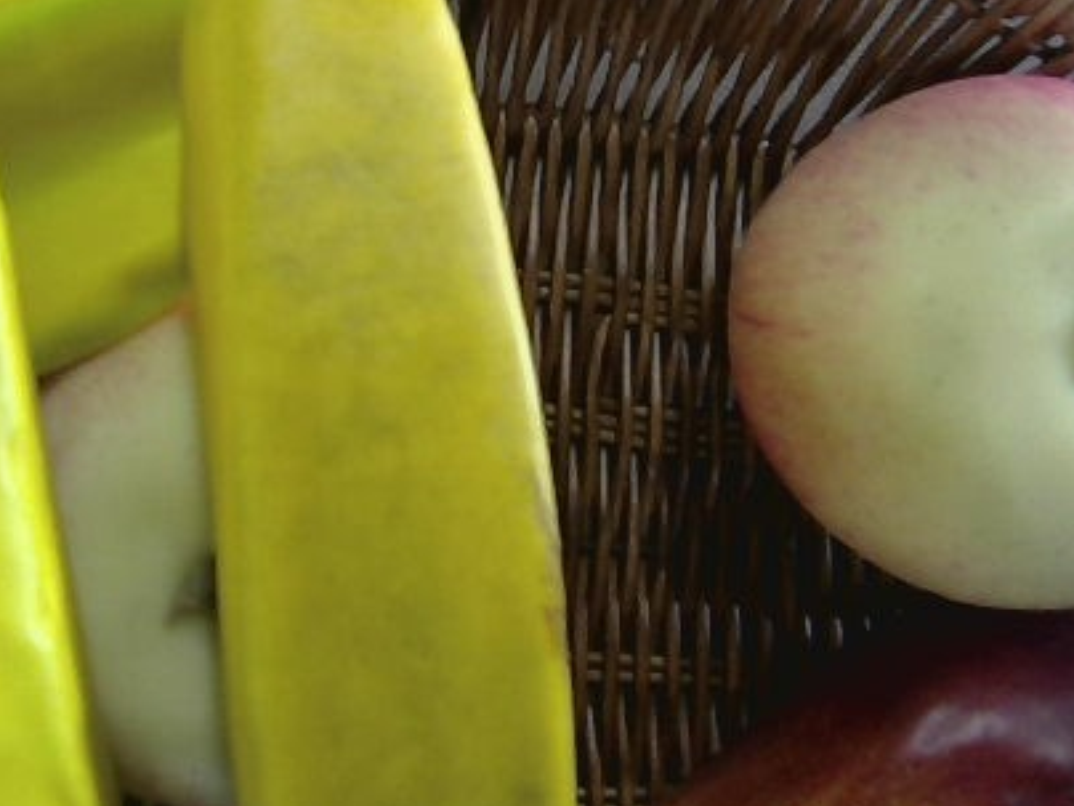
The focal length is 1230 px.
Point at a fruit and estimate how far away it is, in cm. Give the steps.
Position in the image: (979, 285)
Edges: (976, 81), (976, 599)
Apparent span = 599 - 81 = 518 px
Actual span ≈ 7.6 cm
Distance = focal length * actual span / apparent span = 1230 * 7.6 / 518 = 18.0 cm
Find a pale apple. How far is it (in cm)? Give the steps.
Position in the image: (123, 408)
Edges: (113, 349), (166, 803)
Apparent span = sqrt((166 - 113)^2 + (803 - 349)^2) = 457 px
Actual span ≈ 5.8 cm
Distance = focal length * actual span / apparent span = 1230 * 5.8 / 457 = 15.6 cm
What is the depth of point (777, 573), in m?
0.230
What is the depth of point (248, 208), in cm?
13.6
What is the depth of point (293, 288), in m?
0.134
